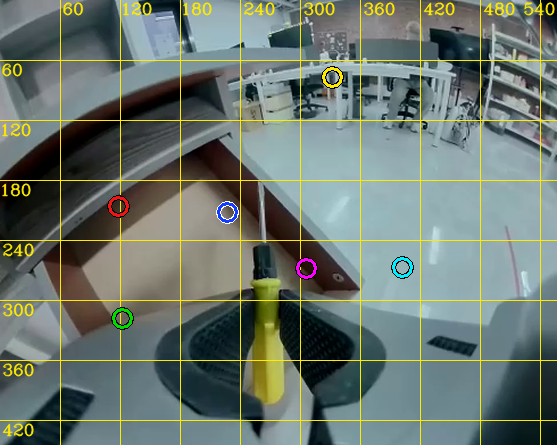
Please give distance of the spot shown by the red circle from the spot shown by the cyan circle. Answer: 96.7 cm
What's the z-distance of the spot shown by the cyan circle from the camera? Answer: 71.3 cm
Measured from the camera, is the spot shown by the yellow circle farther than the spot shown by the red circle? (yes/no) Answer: yes
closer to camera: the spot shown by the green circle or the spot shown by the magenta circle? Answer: the spot shown by the green circle
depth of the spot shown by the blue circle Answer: 17.7 cm
